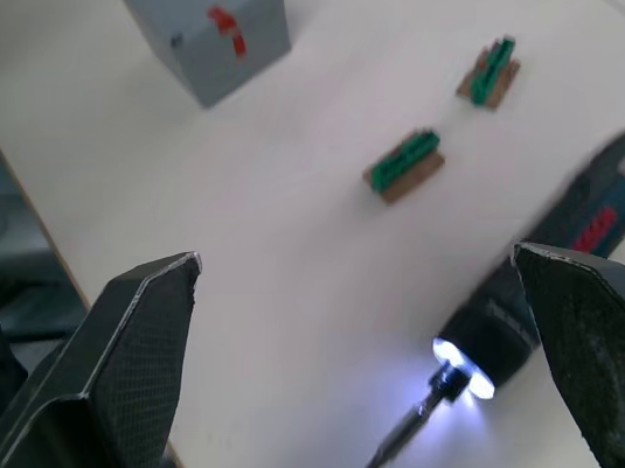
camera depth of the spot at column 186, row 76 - 29 cm
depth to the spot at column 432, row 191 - 27 cm
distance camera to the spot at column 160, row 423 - 8 cm
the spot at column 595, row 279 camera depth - 7 cm
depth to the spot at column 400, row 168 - 27 cm
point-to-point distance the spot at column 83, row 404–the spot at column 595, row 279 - 8 cm
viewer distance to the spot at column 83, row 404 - 6 cm
